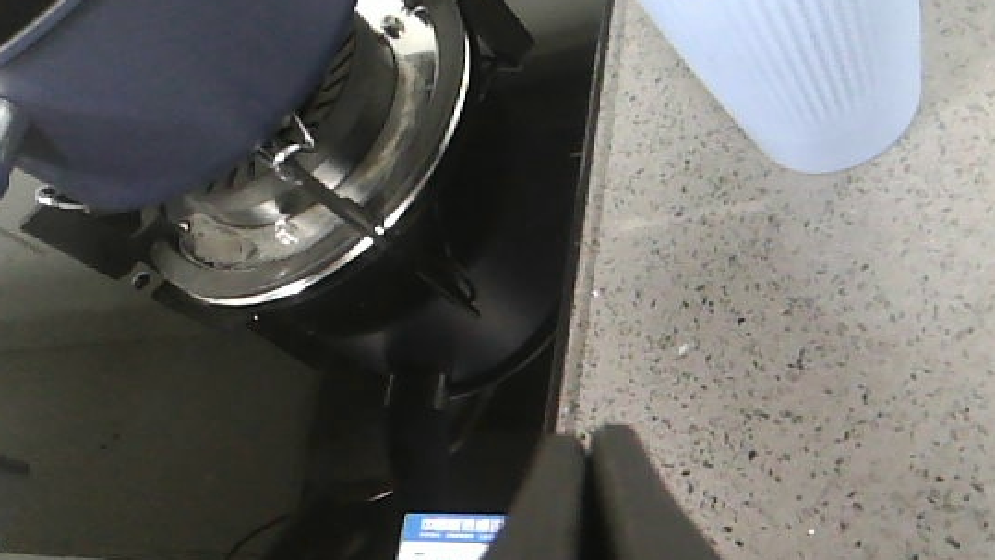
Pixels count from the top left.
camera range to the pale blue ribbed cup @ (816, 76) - 9.7in
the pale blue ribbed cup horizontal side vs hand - right
